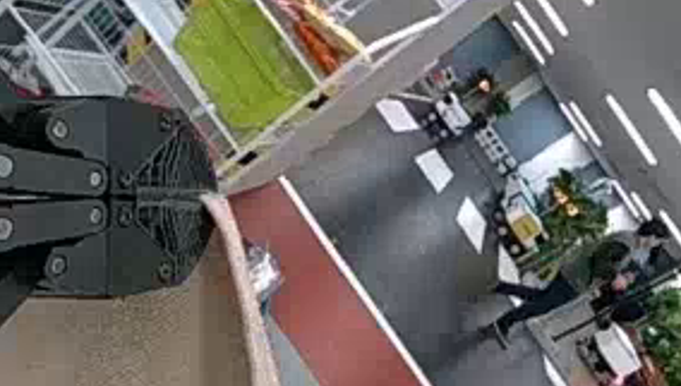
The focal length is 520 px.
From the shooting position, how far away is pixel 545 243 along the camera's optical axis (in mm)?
8345

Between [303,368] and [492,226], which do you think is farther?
[492,226]

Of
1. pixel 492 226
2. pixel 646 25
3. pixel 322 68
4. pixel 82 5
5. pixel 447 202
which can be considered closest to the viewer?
pixel 322 68

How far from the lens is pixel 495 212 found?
29.385 feet

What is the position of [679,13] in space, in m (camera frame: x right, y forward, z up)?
(2.551, 3.654, 1.357)

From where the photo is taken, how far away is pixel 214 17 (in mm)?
1336

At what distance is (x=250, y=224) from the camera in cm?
250.2

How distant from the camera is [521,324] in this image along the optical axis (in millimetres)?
5739

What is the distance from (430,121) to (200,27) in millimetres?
8123

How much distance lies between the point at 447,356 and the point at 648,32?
347.5 cm

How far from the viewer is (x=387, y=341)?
2.877 meters

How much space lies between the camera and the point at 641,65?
523.0 cm

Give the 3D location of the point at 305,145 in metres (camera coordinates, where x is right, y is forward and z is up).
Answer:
(-0.160, 2.544, 0.232)

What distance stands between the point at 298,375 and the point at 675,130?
521.9 cm

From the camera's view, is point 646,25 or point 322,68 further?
point 646,25

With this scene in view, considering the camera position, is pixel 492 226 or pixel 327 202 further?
pixel 492 226

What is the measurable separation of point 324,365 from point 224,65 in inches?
56.37

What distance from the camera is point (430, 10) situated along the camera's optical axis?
182.1cm

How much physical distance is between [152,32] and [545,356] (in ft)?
18.603

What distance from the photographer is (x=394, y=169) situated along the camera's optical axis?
5.437 metres

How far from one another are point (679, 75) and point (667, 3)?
98.6 centimetres

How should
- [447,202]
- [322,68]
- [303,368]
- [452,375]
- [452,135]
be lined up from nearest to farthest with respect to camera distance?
[322,68] → [303,368] → [452,375] → [447,202] → [452,135]

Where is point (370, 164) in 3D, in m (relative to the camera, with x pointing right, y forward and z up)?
(0.290, 4.813, 0.266)
